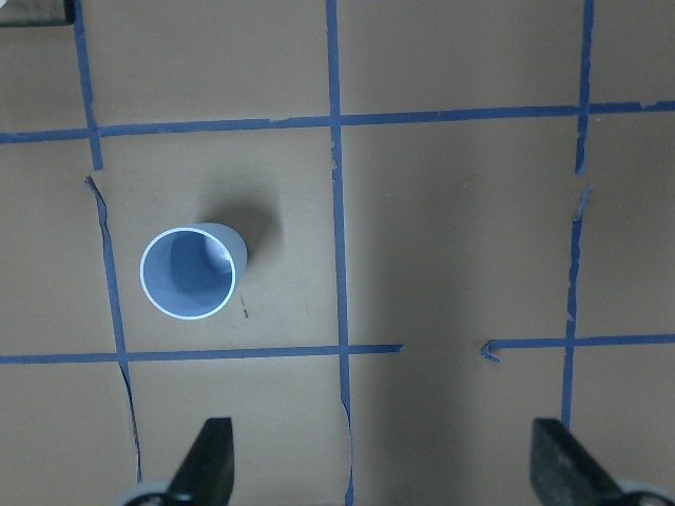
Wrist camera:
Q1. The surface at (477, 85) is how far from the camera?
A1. about 47.3 cm

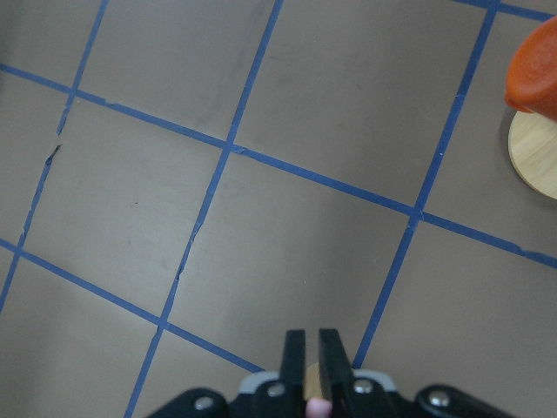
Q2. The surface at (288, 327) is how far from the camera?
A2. about 47.8 cm

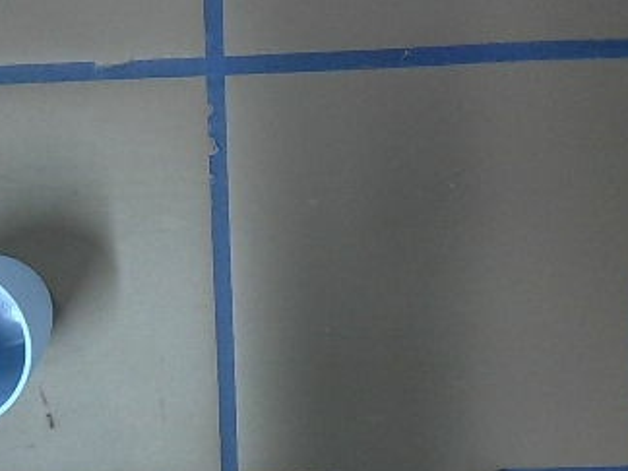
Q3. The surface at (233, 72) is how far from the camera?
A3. about 48.9 cm

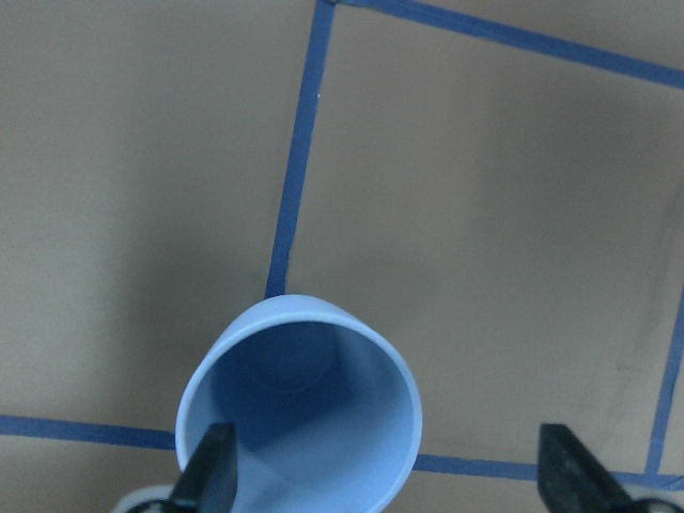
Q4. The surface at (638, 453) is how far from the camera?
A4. about 30.2 cm

